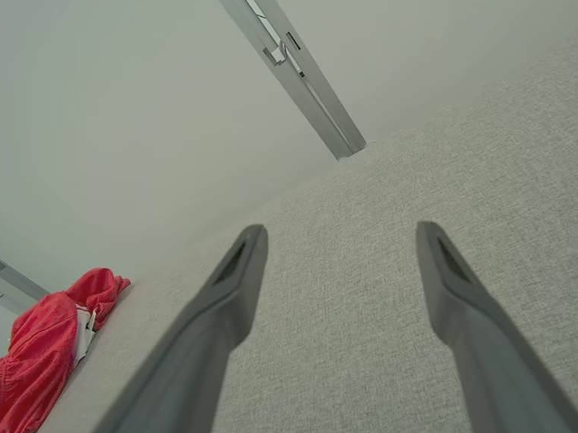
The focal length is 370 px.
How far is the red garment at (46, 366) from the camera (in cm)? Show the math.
Real span ≈ 8.8 cm
Endpoints: (9, 343), (67, 379)
Apparent span = √((67 − 9)² + (379 − 343)²) = 68 px
Depth = focal length × real span ÷ apparent span = 370 × 8.8 ÷ 68 = 47.9 cm
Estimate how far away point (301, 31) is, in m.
0.661
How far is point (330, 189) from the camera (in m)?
0.425
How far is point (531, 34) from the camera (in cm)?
64.1
